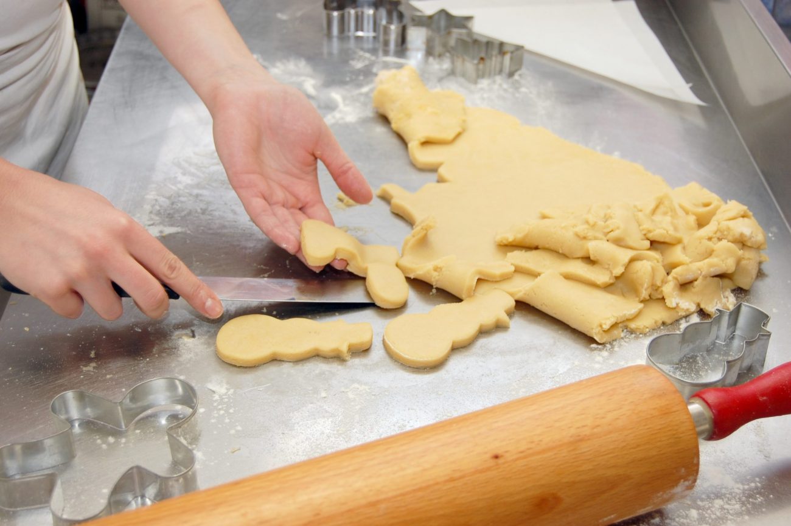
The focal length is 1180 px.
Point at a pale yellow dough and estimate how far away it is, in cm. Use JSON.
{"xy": [561, 221], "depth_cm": 80.2}
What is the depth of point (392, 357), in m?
0.750
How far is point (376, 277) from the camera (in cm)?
79.0
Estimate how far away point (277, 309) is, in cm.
78.4
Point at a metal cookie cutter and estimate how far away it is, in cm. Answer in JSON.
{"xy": [712, 350], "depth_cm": 76.7}
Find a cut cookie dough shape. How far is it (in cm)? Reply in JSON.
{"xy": [288, 339], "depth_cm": 74.7}
